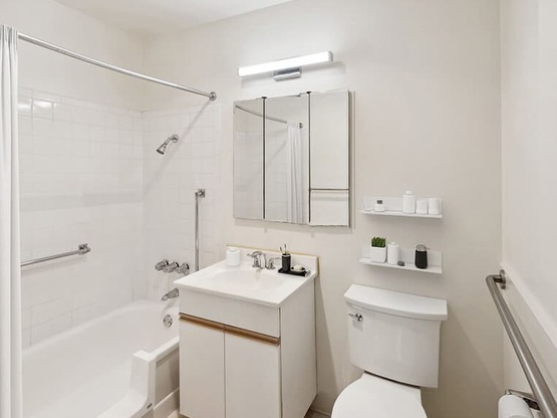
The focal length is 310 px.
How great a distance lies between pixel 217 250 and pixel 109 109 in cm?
132

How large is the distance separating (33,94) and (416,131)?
87.7 inches

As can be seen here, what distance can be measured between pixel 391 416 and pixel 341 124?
4.72ft

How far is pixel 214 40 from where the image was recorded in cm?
222

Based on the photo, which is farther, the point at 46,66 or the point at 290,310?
the point at 46,66

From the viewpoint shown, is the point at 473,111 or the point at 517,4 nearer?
the point at 517,4

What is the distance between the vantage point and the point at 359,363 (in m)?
1.61

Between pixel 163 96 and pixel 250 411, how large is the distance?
223 cm

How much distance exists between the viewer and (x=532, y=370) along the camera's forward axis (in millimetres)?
832

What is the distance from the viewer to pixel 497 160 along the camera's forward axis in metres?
1.49

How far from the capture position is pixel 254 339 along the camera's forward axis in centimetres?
158

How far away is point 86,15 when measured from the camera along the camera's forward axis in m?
2.18

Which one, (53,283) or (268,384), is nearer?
(268,384)

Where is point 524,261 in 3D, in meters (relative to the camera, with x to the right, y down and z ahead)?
(0.95, 0.20, 1.20)

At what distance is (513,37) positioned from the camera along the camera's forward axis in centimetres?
129

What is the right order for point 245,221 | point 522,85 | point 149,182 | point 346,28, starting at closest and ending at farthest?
point 522,85
point 346,28
point 245,221
point 149,182

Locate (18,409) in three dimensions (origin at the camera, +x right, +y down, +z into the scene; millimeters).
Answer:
(-923, 711, 1127)

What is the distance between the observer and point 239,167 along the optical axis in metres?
2.15

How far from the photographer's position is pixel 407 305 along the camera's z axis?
1.54 metres

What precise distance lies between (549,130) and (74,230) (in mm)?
2537

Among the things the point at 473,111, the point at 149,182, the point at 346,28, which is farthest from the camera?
the point at 149,182

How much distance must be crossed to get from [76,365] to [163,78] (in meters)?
2.11

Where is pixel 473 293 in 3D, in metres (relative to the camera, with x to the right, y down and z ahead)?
(0.98, 0.43, 1.57)
